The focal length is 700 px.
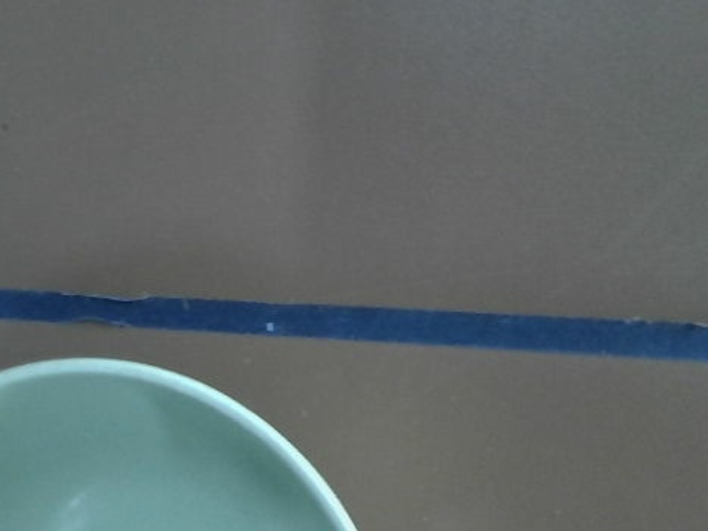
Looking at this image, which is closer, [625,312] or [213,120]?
[625,312]

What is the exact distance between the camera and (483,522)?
0.635 feet

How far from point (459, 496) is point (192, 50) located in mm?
154

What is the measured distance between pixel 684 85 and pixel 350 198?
9.4 centimetres

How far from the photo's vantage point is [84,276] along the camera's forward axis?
21.8cm

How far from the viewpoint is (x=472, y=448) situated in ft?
0.641

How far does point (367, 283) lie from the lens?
203mm

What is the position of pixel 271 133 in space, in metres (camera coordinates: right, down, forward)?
(-0.025, -0.040, 0.211)

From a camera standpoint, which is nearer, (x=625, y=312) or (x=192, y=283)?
(x=625, y=312)

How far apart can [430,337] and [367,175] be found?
1.96 inches

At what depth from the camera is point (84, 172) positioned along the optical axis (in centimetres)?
22.0

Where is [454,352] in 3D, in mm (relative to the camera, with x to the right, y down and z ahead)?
(28, 24, 198)

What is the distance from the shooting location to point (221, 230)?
0.211 m

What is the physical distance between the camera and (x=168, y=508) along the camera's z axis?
0.182 meters

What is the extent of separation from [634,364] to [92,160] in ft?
0.560

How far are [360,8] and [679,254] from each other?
0.371 feet

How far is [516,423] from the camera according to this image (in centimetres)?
19.4

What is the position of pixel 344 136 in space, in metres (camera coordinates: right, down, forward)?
(-0.003, -0.038, 0.207)

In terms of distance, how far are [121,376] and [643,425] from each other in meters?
0.136

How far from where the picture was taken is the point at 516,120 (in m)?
0.199
